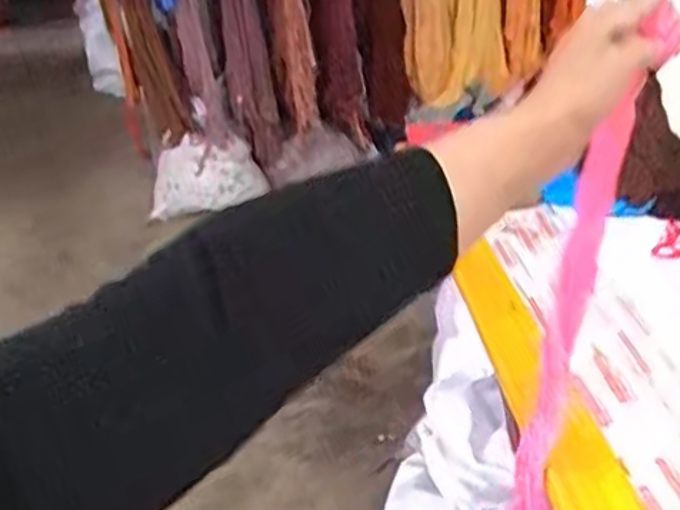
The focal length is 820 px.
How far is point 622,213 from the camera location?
116.8 cm

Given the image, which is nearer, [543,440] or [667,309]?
[543,440]

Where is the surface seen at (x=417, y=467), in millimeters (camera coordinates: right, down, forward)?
(133, 363, 1388)

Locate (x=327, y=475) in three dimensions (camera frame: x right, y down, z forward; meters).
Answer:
(-0.025, 0.450, 1.666)

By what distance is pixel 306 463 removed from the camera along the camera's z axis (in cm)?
167.2

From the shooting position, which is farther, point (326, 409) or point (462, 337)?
point (326, 409)

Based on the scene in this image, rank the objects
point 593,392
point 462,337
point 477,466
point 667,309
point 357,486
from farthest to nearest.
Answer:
1. point 357,486
2. point 462,337
3. point 477,466
4. point 667,309
5. point 593,392

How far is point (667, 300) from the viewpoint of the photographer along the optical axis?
93.9cm

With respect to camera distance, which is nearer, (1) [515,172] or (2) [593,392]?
(1) [515,172]

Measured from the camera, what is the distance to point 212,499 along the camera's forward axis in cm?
162.7

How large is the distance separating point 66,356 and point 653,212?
0.994m

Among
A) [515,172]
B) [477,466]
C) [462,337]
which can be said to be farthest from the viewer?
[462,337]

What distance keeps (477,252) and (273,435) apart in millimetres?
928

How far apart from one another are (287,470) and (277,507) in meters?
0.076

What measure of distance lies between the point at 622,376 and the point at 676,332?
4.39 inches

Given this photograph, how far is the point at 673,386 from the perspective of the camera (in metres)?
0.795

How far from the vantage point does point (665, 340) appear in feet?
2.838

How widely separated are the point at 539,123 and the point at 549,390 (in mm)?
317

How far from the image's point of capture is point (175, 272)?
364mm

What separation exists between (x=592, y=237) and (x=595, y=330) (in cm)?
25.2

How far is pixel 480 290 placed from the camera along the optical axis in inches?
36.87

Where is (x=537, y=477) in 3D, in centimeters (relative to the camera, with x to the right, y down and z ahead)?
(17.4, 19.6, 71.3)

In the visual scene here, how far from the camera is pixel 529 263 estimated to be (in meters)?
1.077
